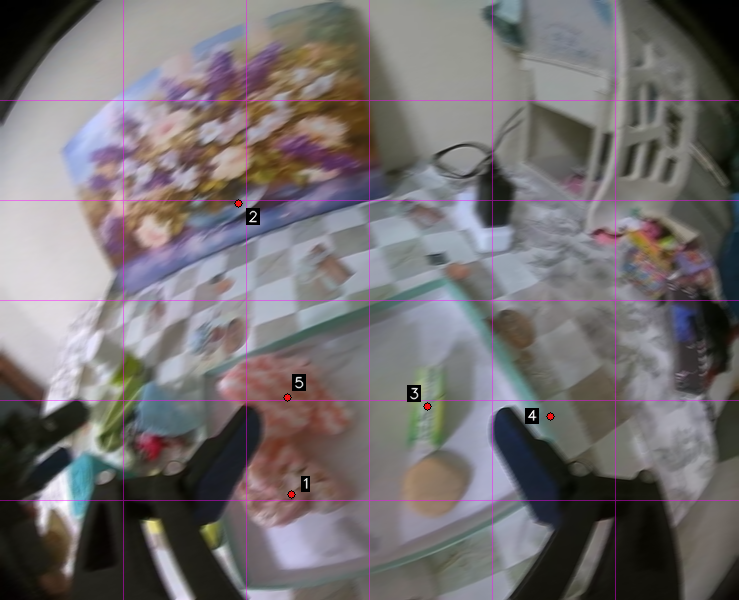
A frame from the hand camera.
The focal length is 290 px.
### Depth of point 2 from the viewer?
Approximately 42 cm

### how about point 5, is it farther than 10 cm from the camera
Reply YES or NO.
YES

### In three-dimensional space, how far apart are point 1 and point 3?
Approximately 13 cm

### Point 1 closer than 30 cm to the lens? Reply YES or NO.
YES

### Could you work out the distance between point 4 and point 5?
Approximately 24 cm

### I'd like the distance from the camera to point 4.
Approximately 22 cm

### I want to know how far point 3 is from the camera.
Approximately 20 cm

